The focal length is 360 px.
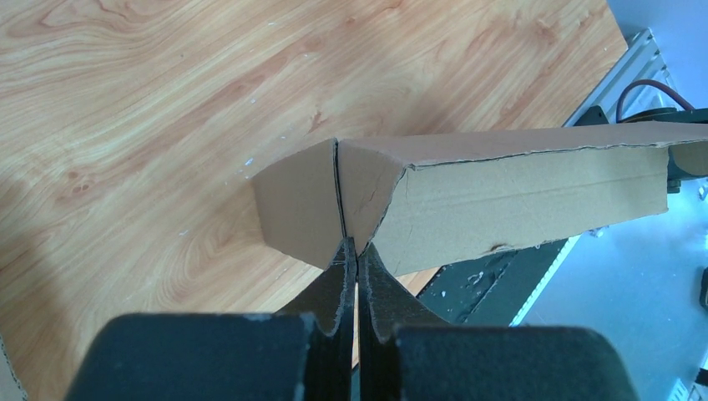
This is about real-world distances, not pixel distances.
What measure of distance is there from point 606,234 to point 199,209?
0.541 meters

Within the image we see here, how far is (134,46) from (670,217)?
77.5 centimetres

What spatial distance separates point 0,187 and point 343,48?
0.291 metres

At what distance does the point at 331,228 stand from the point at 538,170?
114mm

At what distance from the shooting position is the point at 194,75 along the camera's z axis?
29.7 cm

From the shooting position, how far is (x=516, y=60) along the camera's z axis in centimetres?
45.8

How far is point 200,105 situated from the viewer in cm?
29.8

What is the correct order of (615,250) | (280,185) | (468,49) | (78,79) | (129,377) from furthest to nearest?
1. (615,250)
2. (468,49)
3. (78,79)
4. (280,185)
5. (129,377)

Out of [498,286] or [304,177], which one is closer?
[304,177]

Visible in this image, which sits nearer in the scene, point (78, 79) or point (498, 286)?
point (78, 79)

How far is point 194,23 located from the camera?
0.976 feet

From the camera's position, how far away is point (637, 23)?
594mm

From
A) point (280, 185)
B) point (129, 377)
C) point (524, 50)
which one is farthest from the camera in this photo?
point (524, 50)

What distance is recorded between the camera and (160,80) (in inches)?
11.26

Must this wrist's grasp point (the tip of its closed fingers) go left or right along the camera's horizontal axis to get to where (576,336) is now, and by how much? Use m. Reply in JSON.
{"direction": "right", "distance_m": 0.021}

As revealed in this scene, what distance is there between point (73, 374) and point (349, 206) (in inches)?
10.17

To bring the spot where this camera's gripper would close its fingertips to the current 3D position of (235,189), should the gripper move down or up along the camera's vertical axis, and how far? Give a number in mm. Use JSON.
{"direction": "up", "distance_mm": 30}

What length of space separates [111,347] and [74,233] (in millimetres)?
293

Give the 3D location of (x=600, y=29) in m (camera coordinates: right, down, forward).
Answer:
(0.362, -0.263, 0.537)

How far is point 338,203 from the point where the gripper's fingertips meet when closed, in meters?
0.020

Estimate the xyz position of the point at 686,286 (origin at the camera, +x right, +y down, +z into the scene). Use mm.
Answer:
(555, 140, 607)

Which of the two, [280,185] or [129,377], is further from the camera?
[280,185]

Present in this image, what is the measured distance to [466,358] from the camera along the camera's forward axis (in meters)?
0.031

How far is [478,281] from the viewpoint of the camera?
0.414m

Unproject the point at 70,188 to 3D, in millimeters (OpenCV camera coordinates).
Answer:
(-210, -11, 258)

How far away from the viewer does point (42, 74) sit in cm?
25.4

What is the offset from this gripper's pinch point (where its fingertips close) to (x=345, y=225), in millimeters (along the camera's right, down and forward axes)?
(-5, -9, 1)
